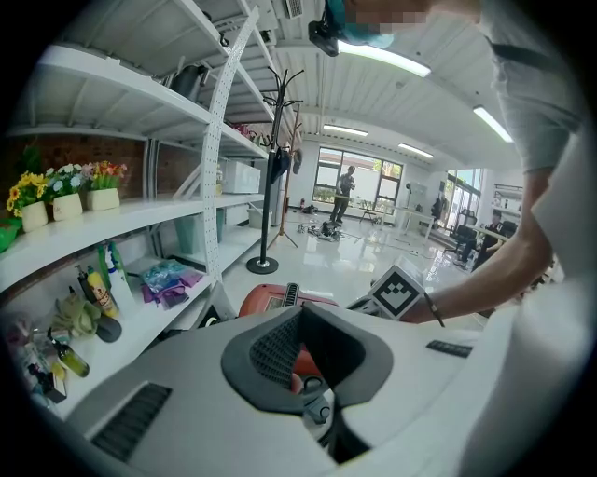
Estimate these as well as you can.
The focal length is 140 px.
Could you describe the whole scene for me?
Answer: A fisheye view from a gripper shows a bright room with a shiny pale floor, ceiling lights and large windows. White metal shelves holding flower pots and assorted items stand on the left, next to a black coat stand. Someone's arm reaches in from the right, and another person stands near the windows in the background.
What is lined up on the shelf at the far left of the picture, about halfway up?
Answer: Small pots of colorful flowers
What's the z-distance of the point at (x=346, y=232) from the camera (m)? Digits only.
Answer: 2.87
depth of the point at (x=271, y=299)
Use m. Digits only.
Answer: 0.32
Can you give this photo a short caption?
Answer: Gripper's view of a bright workspace
